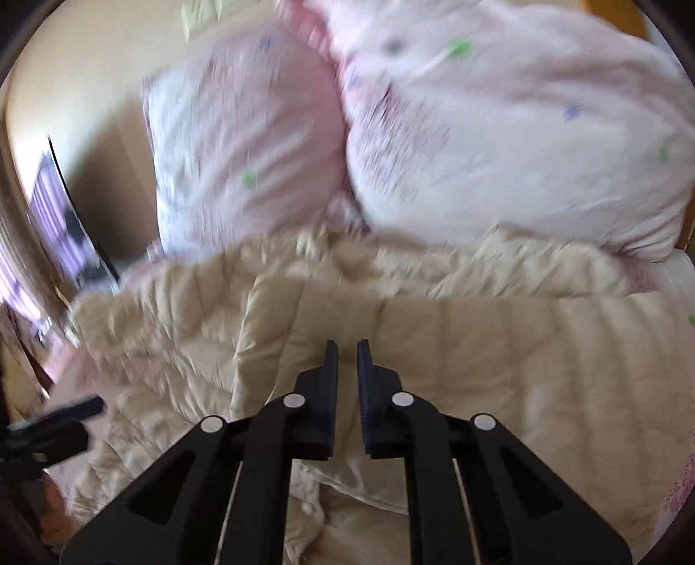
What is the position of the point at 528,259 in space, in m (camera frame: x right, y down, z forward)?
(0.175, -0.025, 0.210)

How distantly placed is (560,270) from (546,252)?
2.8 cm

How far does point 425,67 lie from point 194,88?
0.398m

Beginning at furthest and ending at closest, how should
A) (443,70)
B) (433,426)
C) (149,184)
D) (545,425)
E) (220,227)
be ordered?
(149,184) > (220,227) > (443,70) > (545,425) > (433,426)

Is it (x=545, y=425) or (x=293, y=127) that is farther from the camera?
(x=293, y=127)

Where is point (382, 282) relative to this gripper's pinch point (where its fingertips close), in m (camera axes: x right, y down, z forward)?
(0.039, -0.040, 0.159)

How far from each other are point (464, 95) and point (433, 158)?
88 millimetres

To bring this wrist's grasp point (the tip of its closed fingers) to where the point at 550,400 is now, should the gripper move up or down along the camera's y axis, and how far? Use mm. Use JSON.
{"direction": "down", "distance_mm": 39}

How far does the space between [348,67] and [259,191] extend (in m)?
0.245

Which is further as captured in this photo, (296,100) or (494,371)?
(296,100)

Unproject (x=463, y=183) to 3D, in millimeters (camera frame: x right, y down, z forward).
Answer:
(137, -118, 269)

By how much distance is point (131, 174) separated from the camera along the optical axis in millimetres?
587

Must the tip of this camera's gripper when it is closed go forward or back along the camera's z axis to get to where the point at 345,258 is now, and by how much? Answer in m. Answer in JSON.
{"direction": "forward", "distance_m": 0.179}

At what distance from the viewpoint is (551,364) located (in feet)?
0.455

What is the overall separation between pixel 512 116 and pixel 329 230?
25.7 centimetres

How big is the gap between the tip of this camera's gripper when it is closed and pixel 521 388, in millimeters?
124

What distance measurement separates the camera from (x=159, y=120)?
367mm

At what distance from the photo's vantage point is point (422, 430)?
0.065 meters

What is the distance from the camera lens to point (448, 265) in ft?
0.834

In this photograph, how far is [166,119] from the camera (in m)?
0.360

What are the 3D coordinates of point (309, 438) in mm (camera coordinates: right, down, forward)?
(-10, 44, 68)

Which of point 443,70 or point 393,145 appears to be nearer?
point 443,70

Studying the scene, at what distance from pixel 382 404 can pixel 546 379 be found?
0.454 feet

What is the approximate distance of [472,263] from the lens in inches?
9.53

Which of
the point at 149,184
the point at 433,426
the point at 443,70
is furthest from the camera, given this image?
the point at 149,184

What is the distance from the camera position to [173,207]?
453mm

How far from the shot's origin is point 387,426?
72 mm
